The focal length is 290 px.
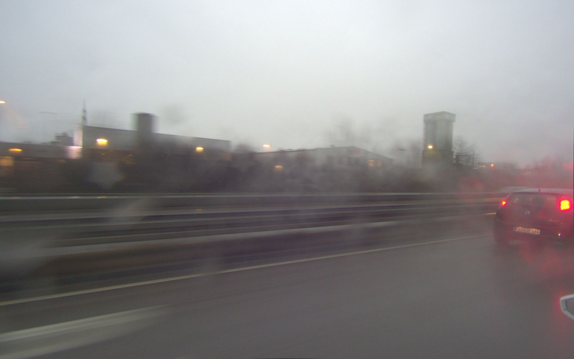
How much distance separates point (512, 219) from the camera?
578cm

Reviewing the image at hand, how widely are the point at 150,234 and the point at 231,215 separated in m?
1.68

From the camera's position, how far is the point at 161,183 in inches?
761

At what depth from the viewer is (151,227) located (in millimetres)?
5238

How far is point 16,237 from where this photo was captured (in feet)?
14.2

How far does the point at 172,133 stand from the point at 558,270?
6930 centimetres

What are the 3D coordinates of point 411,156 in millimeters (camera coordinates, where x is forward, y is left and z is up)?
(30655, -12712, 2575)

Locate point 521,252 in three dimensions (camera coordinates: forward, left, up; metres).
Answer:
(5.61, -4.43, -1.29)

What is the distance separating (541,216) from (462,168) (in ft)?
142

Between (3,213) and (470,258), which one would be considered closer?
(3,213)

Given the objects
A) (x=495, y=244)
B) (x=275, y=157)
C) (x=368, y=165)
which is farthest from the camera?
(x=368, y=165)

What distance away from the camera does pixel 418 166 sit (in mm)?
31117

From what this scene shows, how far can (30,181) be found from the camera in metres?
16.6

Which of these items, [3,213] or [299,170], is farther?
[299,170]

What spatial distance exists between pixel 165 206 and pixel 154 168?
14371mm

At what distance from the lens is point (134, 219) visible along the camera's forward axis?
5.49 meters

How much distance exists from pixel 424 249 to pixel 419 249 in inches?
4.7

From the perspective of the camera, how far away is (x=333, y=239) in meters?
7.00

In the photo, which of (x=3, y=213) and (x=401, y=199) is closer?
(x=3, y=213)

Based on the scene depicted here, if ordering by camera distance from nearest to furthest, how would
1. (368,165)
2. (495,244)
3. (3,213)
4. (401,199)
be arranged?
(3,213), (495,244), (401,199), (368,165)

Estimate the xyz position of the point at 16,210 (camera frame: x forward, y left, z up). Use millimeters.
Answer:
(4505, 4172, -429)

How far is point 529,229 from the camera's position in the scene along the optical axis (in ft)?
18.2

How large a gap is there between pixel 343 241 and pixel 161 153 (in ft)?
56.6
